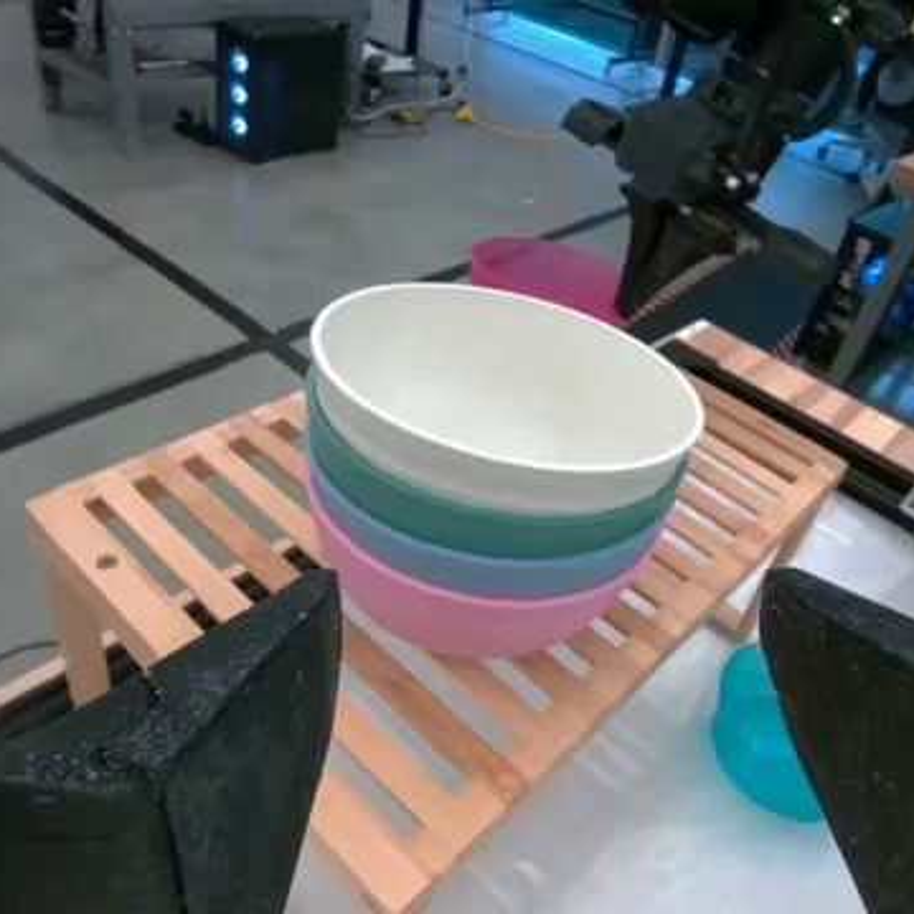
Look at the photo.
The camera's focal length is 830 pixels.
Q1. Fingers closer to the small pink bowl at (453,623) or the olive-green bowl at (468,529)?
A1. olive-green bowl

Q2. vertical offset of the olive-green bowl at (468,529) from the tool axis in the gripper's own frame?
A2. down: 5.6 cm

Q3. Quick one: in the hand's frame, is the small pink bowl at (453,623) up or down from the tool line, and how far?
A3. down: 10.1 cm

